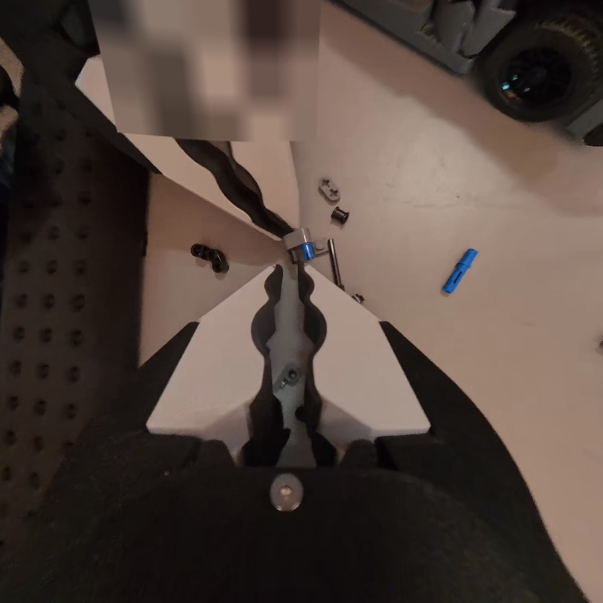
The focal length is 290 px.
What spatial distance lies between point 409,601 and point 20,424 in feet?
0.76

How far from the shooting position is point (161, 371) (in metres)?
0.07

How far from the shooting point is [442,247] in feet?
0.49

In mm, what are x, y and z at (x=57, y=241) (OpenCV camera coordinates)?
(-154, -38, 173)

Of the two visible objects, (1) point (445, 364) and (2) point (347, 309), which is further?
(1) point (445, 364)

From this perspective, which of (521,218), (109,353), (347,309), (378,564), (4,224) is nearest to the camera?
(378,564)

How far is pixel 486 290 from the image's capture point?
14.6cm

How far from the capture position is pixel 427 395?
0.07m

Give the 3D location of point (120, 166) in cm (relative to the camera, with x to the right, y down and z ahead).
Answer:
(-11.4, -8.6, 17.3)

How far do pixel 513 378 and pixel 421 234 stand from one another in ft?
0.27

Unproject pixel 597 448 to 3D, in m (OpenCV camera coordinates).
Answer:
(0.131, 0.065, 0.134)

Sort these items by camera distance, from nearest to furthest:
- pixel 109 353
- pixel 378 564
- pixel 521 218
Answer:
pixel 378 564 < pixel 521 218 < pixel 109 353

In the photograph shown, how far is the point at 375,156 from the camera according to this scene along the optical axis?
15.9 cm

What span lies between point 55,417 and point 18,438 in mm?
32

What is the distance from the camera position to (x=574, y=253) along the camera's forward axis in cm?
14.0

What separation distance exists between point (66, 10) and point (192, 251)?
0.341ft

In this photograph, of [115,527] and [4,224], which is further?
[4,224]

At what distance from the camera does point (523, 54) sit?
0.408 feet

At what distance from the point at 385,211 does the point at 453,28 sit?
8.5cm

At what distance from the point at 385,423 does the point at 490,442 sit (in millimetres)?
22

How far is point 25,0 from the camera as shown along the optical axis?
0.267 ft

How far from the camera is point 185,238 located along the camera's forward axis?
0.18 meters
